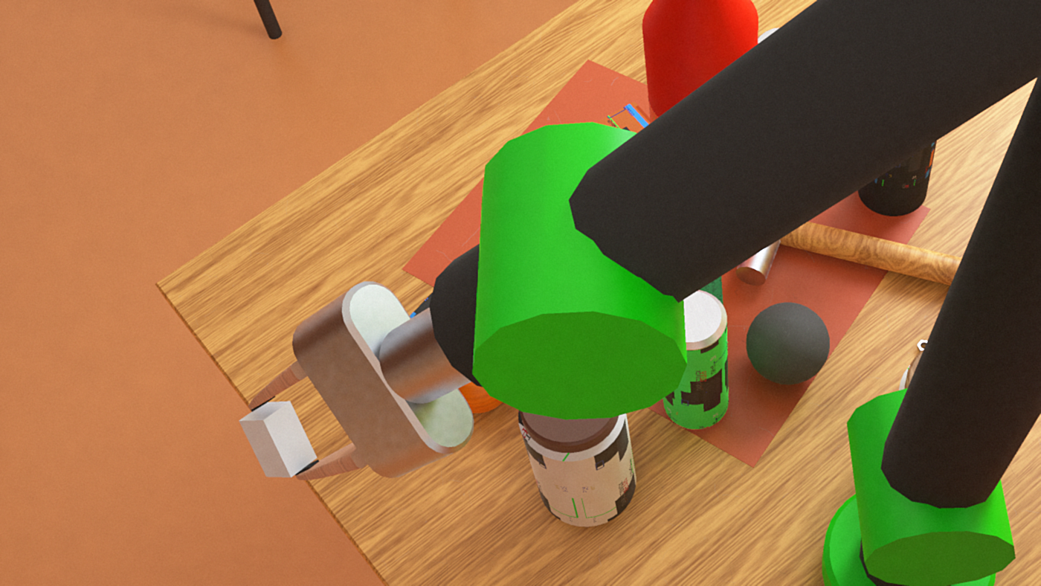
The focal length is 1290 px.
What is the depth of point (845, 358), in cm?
106.8
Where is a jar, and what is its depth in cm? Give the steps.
Location: (581, 465)
Edges: (533, 472), (632, 456)
Size in the image = √((632 − 533)² + (472 − 456)²) = 100 px
True size ≈ 7.5 cm
Distance = focal length × true size / size in the image = 1290 × 7.5 / 100 = 96.8 cm
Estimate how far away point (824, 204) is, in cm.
50.4
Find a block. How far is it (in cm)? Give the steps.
Location: (278, 439)
Edges: (262, 406), (295, 474)
Size in the image = √((295 − 262)² + (474 − 406)²) = 76 px
True size ≈ 4.7 cm
Distance = focal length × true size / size in the image = 1290 × 4.7 / 76 = 79.8 cm
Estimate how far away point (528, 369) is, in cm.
55.4
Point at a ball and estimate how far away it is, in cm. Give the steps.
Location: (787, 343)
Edges: (746, 343), (829, 343)
Size in the image = 829 − 746 = 83 px
True size ≈ 6.5 cm
Distance = focal length × true size / size in the image = 1290 × 6.5 / 83 = 101.0 cm
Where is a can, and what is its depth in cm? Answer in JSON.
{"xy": [703, 366], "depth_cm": 96.5}
